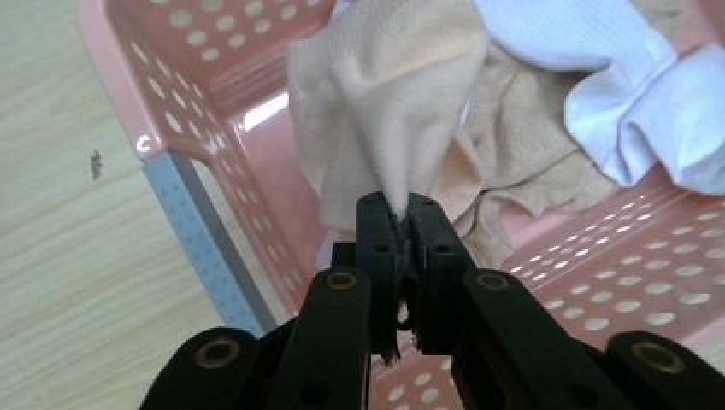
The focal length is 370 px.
<question>Camera-to-beige cloth at pixel column 385, row 94 range? Answer in a sentence.</question>
<answer>The scene depth at the beige cloth at pixel column 385, row 94 is 10.8 cm.</answer>
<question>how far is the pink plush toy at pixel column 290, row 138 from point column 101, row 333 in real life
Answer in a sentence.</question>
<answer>I can't tell, because I don't see any pink plush toy.</answer>
<question>Is there a grey strip in this image?</question>
<answer>Yep.</answer>
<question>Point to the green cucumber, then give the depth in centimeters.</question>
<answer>I can't tell, because I don't see any green cucumber.</answer>
<question>What depth does the camera see the pink basket at pixel column 183, row 103 at? Answer in a sentence.</question>
<answer>The z-distance from the camera to the pink basket at pixel column 183, row 103 is 15.7 cm.</answer>
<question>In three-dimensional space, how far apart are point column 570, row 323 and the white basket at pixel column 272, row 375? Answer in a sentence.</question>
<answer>I can't tell, because I don't see any white basket.</answer>
<question>Is point column 448, row 286 nearer the camera than point column 129, row 159 is?</question>
<answer>Yep.</answer>
<question>Depth reading at point column 365, row 311? Answer in a sentence.</question>
<answer>By my estimate, point column 365, row 311 is 6.5 cm from the camera.</answer>
